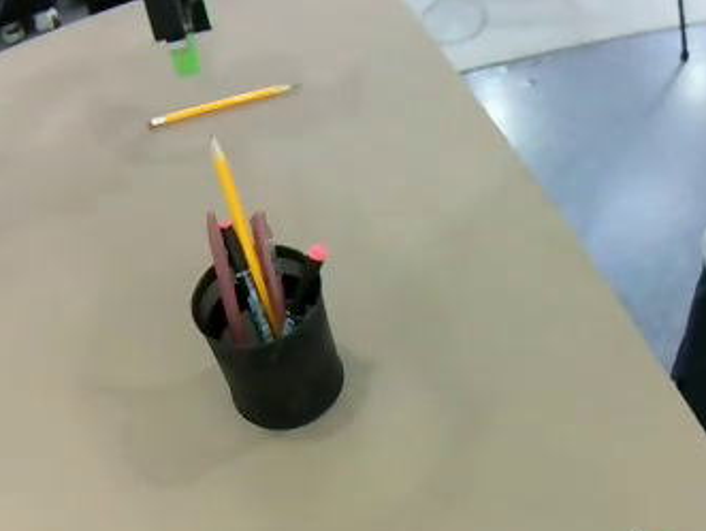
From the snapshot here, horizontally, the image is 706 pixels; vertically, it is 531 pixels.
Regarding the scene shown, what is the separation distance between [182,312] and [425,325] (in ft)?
0.63

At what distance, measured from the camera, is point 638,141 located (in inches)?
82.38

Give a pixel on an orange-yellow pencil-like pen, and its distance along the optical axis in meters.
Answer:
(222, 105), 0.782 meters

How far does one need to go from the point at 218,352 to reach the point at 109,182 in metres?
0.33

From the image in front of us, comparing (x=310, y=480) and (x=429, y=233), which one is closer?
(x=310, y=480)

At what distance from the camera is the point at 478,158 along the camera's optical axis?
681mm

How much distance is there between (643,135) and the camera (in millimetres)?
2108

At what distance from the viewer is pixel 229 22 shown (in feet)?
2.97

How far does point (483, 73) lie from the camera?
238.6cm

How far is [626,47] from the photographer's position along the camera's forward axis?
2409 mm

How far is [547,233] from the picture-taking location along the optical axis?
2.008 feet

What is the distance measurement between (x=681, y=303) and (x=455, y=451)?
1.39m

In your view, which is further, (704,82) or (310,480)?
(704,82)

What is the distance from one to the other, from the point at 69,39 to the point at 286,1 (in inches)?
11.42

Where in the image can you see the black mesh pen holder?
(274, 350)

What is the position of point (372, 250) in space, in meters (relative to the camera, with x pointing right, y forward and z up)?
(0.015, 0.625, 0.012)

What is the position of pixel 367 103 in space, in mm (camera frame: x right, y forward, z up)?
(13, 756, 160)

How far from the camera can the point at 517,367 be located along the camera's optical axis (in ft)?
1.75

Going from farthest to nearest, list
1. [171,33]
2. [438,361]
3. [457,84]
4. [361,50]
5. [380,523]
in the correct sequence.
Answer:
[361,50] → [457,84] → [171,33] → [438,361] → [380,523]
